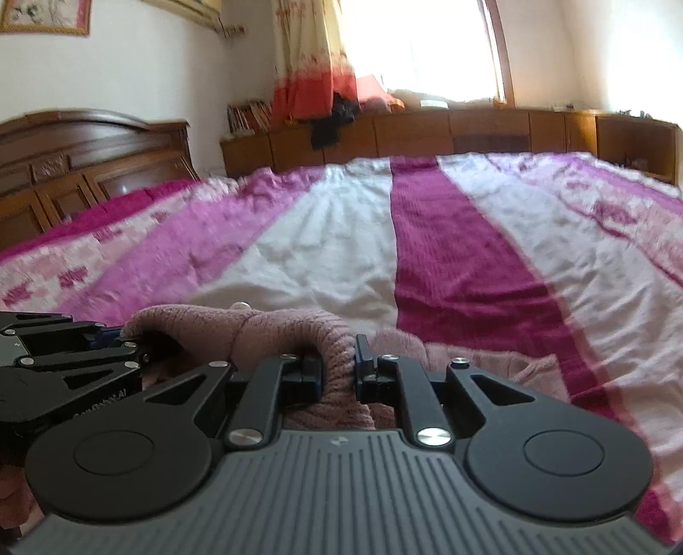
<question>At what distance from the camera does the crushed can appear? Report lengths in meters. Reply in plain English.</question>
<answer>I don't see the crushed can anywhere in the frame.</answer>
<question>At which pixel can you see the carved wooden headboard, and how far away, in meters?</question>
<answer>(86, 154), 1.02 m</answer>
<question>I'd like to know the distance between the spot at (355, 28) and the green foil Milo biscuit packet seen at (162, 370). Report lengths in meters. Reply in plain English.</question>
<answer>I can't tell, because I don't see any green foil Milo biscuit packet.</answer>
<question>From this vantage point, how far off is the red-hemmed curtain? Report lengths in meters. Reply in plain English.</question>
<answer>Around 2.09 m.</answer>
